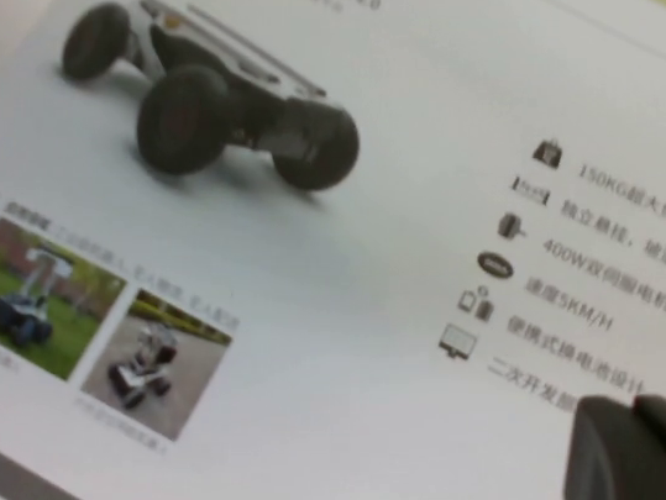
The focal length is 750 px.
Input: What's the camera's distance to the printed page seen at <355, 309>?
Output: about 17.3 cm
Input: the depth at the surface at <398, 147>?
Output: about 18.5 cm
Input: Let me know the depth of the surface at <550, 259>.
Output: about 17.8 cm
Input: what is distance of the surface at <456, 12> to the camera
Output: about 19.7 cm
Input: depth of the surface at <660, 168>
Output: about 18.6 cm
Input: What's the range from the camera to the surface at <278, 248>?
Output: about 17.6 cm
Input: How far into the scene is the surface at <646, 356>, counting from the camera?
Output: about 17.2 cm
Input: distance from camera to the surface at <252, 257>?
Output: about 17.5 cm
